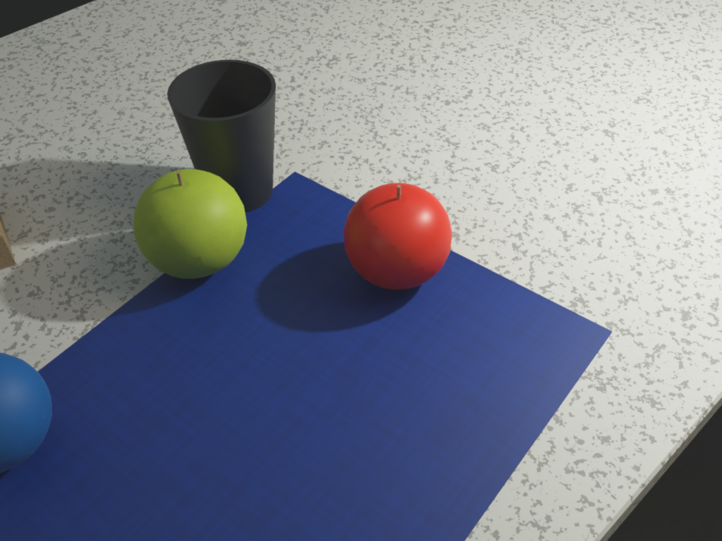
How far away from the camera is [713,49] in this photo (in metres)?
0.736

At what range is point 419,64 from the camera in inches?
28.63

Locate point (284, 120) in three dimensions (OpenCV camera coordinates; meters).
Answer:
(-0.066, -0.129, 0.670)

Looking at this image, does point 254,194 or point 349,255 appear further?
point 254,194

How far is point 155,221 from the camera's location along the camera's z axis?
19.51 inches

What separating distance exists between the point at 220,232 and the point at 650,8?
1.768ft

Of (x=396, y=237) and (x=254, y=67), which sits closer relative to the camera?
(x=396, y=237)

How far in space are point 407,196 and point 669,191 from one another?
23.0cm

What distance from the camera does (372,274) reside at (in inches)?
19.72

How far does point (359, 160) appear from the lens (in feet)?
2.069

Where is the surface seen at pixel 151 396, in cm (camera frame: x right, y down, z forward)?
(-12.7, 7.7, 47.4)

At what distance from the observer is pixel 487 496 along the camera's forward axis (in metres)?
0.426

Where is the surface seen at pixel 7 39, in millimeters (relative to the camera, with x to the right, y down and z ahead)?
(-349, -229, 771)

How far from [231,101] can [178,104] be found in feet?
0.151

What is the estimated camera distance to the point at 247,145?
0.537m

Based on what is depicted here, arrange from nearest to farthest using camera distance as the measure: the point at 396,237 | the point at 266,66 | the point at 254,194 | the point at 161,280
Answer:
the point at 396,237
the point at 161,280
the point at 254,194
the point at 266,66

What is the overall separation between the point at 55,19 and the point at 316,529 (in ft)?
2.035

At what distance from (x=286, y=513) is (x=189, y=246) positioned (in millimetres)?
178

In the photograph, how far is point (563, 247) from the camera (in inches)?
21.98

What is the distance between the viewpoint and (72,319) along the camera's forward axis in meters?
0.519

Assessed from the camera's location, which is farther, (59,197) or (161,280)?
(59,197)

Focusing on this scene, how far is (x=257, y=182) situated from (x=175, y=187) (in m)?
0.081

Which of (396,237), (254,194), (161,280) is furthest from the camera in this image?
(254,194)
